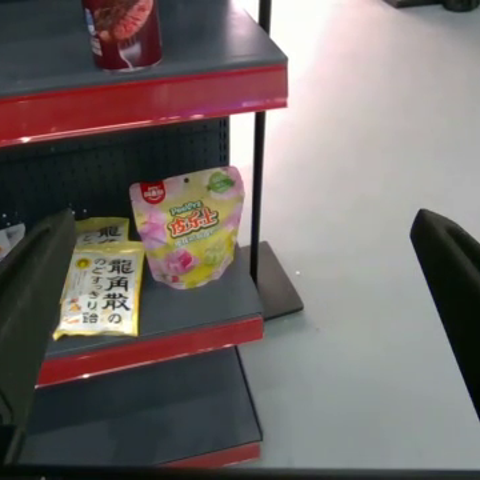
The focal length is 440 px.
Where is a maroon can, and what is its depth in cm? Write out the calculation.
Position in the image: (122, 20)
Edges: (91, 35), (160, 35)
Size in the image = 160 - 91 = 69 px
True size ≈ 6.1 cm
Depth = focal length × true size / size in the image = 440 × 6.1 / 69 = 38.9 cm
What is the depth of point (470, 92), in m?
2.21
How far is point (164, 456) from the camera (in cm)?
94.7
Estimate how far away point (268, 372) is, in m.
1.19
